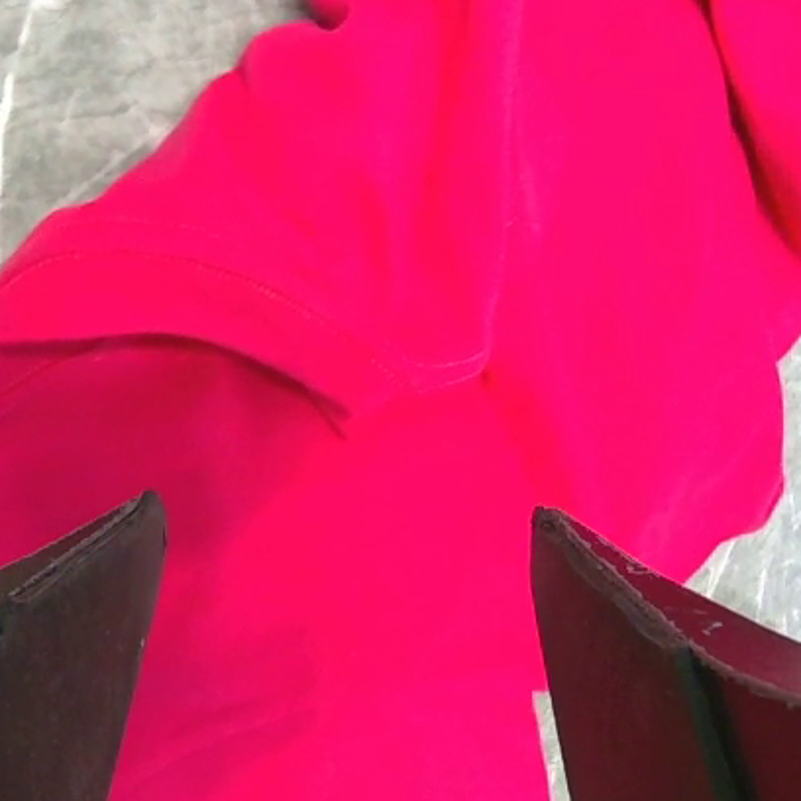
1. State the lateral offset of the cloth seen at (481,256) with respect to the gripper tips. (Unit: millimeters) Digits only. Positive means right.
38
2. What is the depth value of the cloth seen at (481,256)? (Unit: millimeters) Digits only.
245
